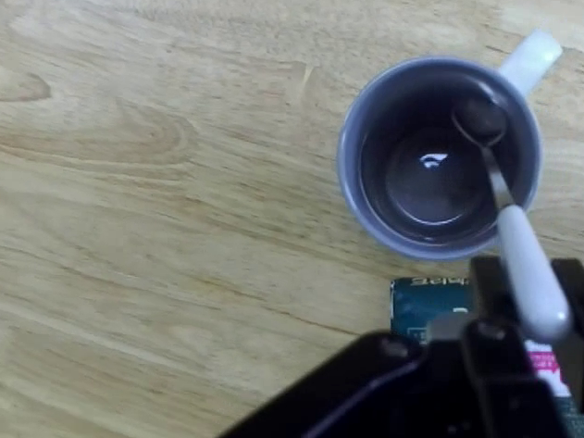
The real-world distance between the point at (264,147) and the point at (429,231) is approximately 4 inches.
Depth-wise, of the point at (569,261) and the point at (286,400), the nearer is the point at (286,400).
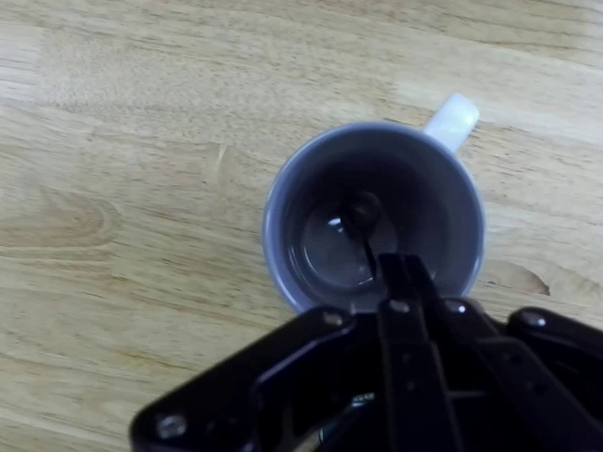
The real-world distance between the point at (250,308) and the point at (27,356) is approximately 6 inches.
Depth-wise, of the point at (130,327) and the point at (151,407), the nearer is the point at (151,407).
